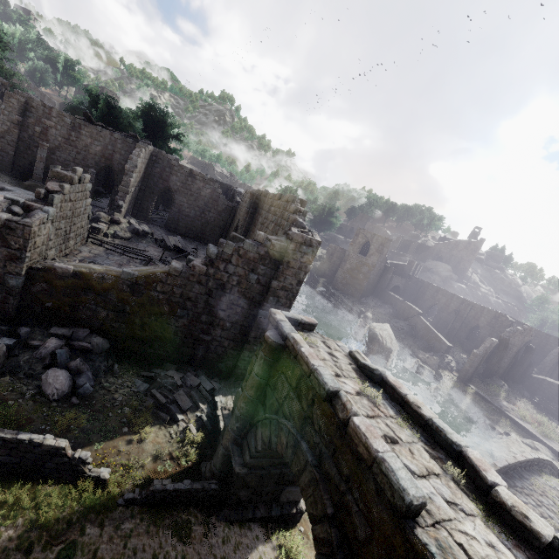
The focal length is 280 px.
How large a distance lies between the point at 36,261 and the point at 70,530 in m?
8.25

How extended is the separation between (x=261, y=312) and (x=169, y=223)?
20852 mm

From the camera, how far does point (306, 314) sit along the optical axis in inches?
1478

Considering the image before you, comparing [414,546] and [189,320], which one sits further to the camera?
[189,320]

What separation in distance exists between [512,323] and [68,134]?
55.3 meters

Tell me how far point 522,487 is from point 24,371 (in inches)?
853

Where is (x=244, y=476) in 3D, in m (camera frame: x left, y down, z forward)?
(0.94, 5.39, 7.65)

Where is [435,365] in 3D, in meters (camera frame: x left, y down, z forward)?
(-18.37, 10.14, 32.94)

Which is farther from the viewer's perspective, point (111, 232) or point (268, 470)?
point (111, 232)

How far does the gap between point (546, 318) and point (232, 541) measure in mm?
79000

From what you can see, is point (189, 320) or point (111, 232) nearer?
point (189, 320)

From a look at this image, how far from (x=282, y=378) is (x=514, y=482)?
610 inches

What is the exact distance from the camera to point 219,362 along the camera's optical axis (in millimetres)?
12883

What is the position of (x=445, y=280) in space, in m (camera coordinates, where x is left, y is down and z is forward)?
(-43.31, 0.34, 72.75)

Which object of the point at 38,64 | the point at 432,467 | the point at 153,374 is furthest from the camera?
the point at 38,64

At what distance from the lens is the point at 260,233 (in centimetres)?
1132

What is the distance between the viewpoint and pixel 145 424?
925 centimetres

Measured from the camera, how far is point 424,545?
3340 mm

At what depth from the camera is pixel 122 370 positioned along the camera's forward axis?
1077 cm

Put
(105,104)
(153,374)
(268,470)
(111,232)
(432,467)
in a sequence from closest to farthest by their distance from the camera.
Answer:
(432,467), (268,470), (153,374), (111,232), (105,104)

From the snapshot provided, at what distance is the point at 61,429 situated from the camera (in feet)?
25.3

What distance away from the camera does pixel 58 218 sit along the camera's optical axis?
11656 mm

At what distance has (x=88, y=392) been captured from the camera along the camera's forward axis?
904 centimetres
